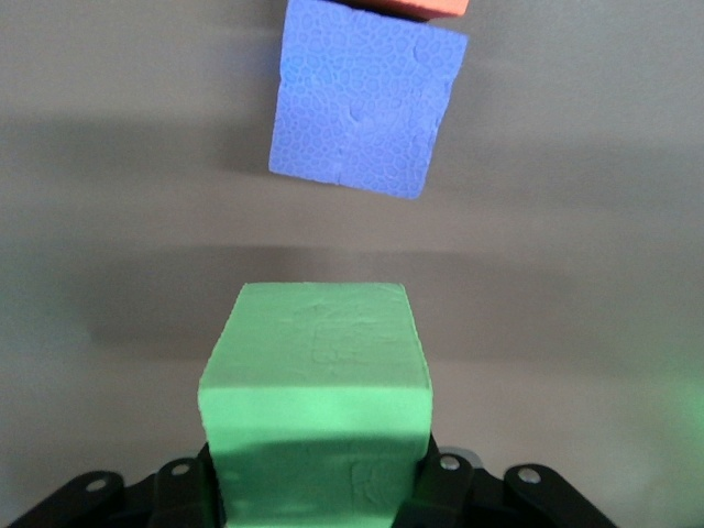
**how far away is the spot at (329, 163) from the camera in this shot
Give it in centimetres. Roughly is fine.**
Maybe 15 centimetres.

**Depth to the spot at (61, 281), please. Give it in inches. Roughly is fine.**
It's about 9 inches away.

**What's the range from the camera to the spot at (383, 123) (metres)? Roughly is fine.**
Close to 0.15 metres.

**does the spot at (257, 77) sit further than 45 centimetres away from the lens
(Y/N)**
N

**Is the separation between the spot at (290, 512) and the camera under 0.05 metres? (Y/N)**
N

